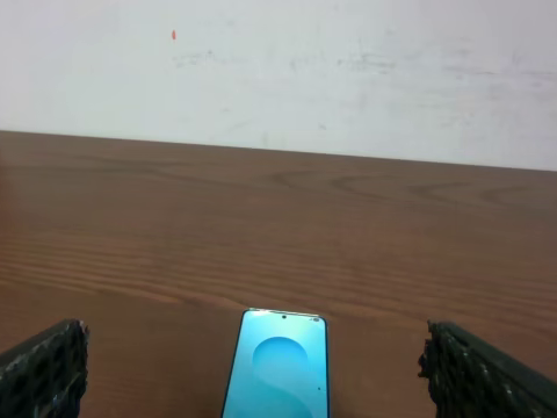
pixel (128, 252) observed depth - 37.7 cm.
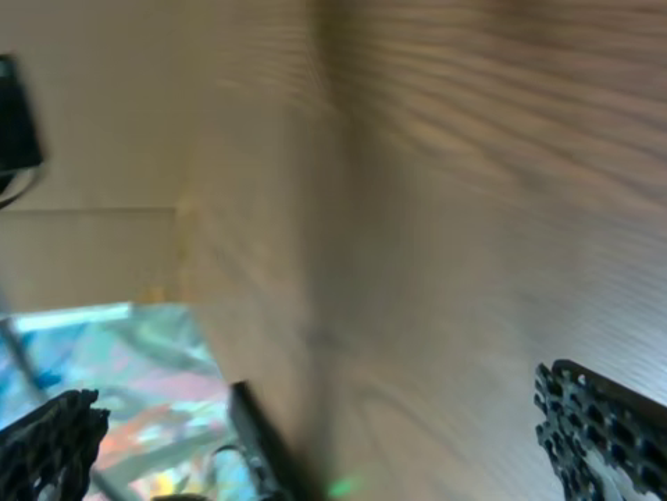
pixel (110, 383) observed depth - 94.2 cm.
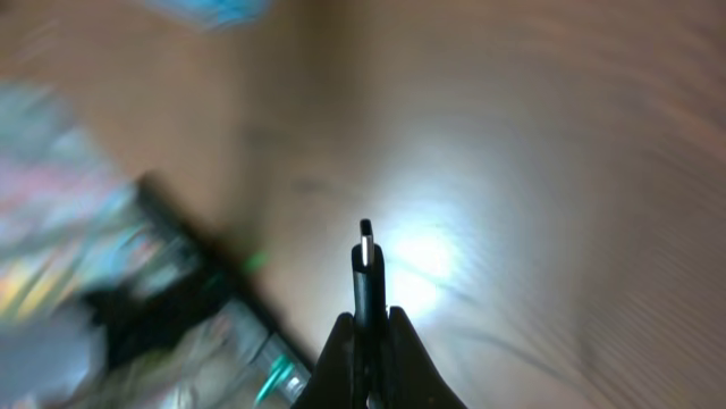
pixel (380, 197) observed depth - 34.0 cm.
